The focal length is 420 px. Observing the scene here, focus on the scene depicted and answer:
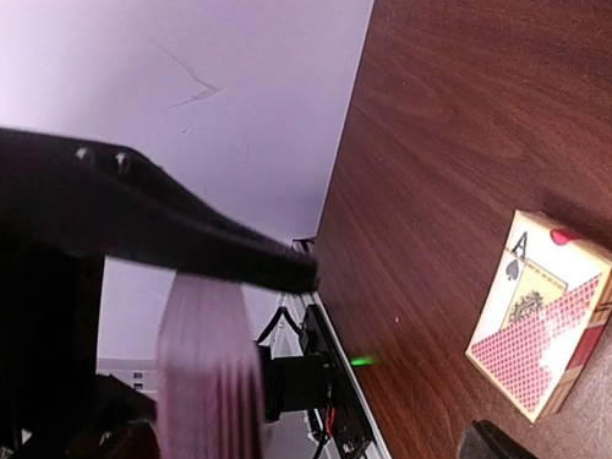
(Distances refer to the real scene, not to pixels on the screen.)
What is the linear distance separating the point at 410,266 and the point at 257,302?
1.128 feet

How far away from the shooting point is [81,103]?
1.385 feet

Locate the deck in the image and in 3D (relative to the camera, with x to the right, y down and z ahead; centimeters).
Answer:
(535,320), at (11.3, 4.4, 18.0)

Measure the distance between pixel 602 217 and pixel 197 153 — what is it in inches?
17.15

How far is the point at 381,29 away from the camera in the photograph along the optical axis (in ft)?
1.229

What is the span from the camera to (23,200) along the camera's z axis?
0.074 m

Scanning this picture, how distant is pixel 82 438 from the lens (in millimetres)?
105

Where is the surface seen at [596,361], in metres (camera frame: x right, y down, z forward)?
(0.142, 0.064, 0.161)

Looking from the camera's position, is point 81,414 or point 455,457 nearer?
point 81,414

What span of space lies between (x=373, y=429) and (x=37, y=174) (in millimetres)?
372

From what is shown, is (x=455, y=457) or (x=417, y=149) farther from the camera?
(x=417, y=149)

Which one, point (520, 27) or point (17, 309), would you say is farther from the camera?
point (520, 27)

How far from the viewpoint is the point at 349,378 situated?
0.420 m

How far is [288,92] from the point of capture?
1.522ft

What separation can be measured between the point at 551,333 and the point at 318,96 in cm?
37.9

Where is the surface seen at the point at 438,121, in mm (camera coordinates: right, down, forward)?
(99, -80, 293)

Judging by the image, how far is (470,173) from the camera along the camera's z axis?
0.851 feet

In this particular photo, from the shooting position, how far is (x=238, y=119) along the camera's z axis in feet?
1.556
